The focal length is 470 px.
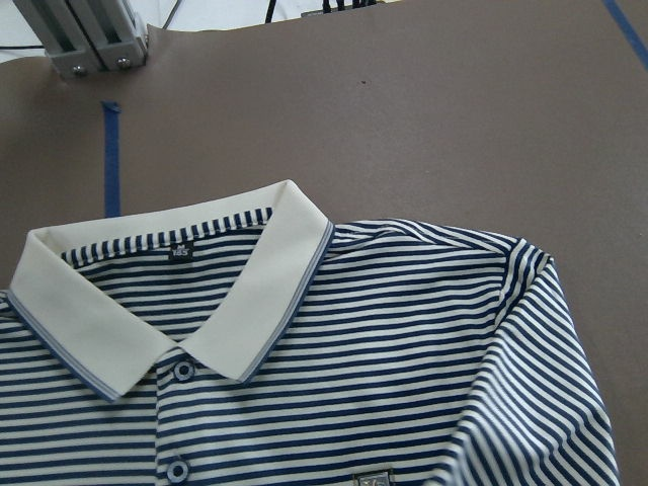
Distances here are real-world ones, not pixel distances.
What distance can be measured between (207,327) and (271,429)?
66 mm

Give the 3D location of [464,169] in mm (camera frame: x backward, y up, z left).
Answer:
(-315, 48, -93)

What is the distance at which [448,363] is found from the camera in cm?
25.9

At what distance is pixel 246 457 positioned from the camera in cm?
24.0

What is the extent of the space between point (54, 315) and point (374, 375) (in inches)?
7.22

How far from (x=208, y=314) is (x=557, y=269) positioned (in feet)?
0.69

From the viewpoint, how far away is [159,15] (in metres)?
0.54

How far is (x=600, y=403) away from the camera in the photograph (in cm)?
23.7

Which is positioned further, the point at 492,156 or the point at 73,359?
the point at 492,156

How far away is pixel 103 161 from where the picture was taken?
32.4 centimetres

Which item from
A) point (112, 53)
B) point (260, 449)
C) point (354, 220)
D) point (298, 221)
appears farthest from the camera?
point (112, 53)

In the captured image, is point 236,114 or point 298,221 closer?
point 298,221

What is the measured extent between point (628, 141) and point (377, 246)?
7.76 inches

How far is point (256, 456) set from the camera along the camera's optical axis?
24.0 centimetres

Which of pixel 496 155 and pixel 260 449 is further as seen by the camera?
pixel 496 155

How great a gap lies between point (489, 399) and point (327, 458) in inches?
3.44

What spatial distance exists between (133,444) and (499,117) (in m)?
0.31

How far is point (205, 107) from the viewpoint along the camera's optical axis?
1.122 feet

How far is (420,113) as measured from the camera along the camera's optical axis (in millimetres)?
336

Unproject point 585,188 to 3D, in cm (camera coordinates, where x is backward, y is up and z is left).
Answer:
(-30.7, 3.5, -17.1)

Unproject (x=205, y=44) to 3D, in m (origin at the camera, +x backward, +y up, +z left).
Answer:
(-0.368, 0.155, 0.095)

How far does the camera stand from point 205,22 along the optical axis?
0.54m

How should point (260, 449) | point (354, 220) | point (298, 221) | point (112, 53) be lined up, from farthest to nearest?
1. point (112, 53)
2. point (354, 220)
3. point (298, 221)
4. point (260, 449)
